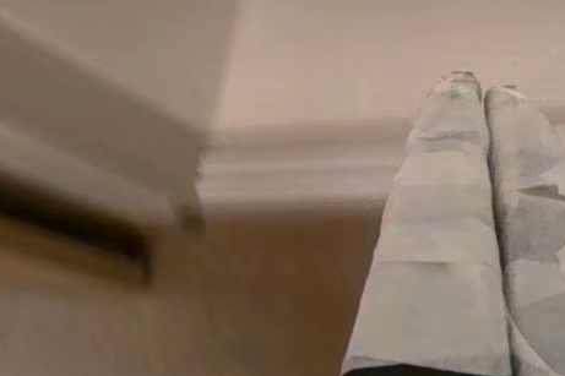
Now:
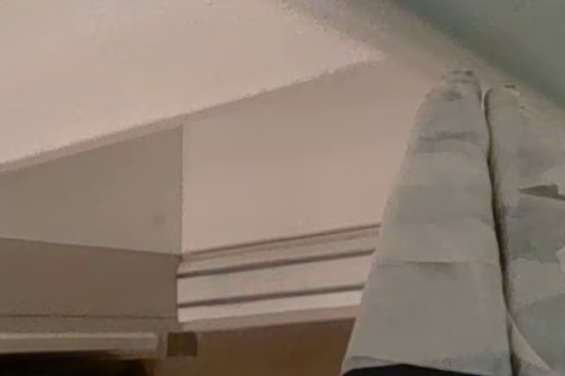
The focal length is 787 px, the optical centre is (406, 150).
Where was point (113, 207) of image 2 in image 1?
[168, 67]
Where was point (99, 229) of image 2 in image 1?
[153, 82]
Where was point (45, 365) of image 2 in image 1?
[61, 213]
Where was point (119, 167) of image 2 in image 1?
[180, 34]
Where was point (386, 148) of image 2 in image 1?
[426, 57]
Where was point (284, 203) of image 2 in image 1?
[322, 96]
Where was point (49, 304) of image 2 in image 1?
[100, 131]
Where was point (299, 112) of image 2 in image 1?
[350, 19]
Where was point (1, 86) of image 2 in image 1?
out of view
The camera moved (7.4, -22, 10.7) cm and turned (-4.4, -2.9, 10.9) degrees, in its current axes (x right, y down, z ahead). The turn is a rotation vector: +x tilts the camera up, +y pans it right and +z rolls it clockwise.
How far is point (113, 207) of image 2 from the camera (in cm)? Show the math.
Same point in image 1: (168, 67)
Lens distortion: small
Without the rotation = (168, 67) rotated by (4.4, 2.9, -10.9) degrees = (192, 50)
Shift in y = 50 - 207 = -157 px
Pixels from centre = 50 - 150 = -100 px
Depth = (focal length * move down - pixels from centre * move ahead) / shift = (787 * (-22) - (-100) * 10.7) / (-157) = (-17314 - (-1070)) / (-157) = -16244 / (-157) = 103.5 cm
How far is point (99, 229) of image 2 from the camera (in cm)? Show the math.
Same point in image 1: (153, 82)
Lens distortion: small
Without the rotation = (153, 82) rotated by (4.4, 2.9, -10.9) degrees = (181, 68)
Shift in y = 68 - 229 = -161 px
Pixels from centre = 68 - 150 = -82 px
Depth = (focal length * move down - pixels from centre * move ahead) / shift = (787 * (-22) - (-82) * 10.7) / (-161) = (-17314 - (-877.4)) / (-161) = -16436.6 / (-161) = 102.1 cm
